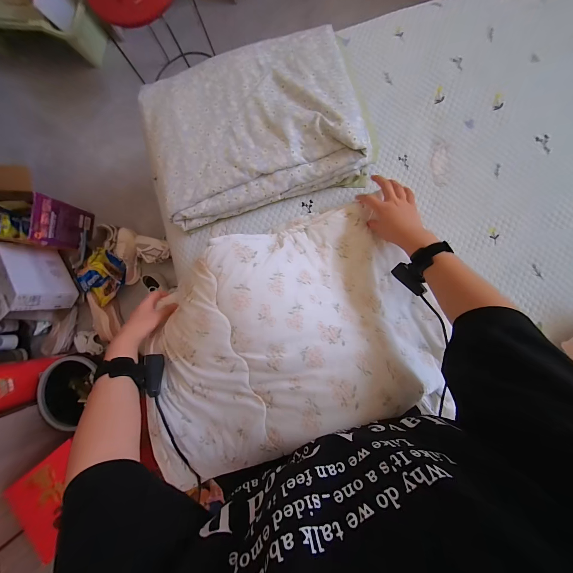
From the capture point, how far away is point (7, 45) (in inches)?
47.08

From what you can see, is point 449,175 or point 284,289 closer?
point 284,289

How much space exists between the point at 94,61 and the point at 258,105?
122.0cm

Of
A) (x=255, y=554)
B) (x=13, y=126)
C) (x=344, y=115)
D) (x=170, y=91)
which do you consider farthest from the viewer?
(x=13, y=126)

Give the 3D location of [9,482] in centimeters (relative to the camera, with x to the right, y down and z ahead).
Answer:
(-80.8, 57.0, 72.8)

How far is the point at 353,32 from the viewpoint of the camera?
0.630 metres

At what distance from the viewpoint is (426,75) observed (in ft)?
1.970

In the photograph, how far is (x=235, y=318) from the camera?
0.424 meters

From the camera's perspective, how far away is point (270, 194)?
1.836 ft

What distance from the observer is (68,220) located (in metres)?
1.034

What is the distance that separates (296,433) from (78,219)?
1250 mm

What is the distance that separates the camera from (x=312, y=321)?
43.8cm

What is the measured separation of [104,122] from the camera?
1215 mm

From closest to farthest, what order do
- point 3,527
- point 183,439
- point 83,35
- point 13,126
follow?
point 183,439 → point 3,527 → point 83,35 → point 13,126

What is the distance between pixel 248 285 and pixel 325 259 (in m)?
0.192

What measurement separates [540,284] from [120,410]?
846mm

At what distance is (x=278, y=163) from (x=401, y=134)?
0.314 metres

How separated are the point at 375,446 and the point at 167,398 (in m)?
0.366

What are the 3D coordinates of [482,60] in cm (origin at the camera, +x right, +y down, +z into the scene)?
(45.8, -52.6, 58.3)

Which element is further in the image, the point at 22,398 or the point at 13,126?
the point at 13,126

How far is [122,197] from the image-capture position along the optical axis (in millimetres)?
1182

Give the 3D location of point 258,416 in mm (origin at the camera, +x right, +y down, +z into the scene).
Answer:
(-47, 217, 419)
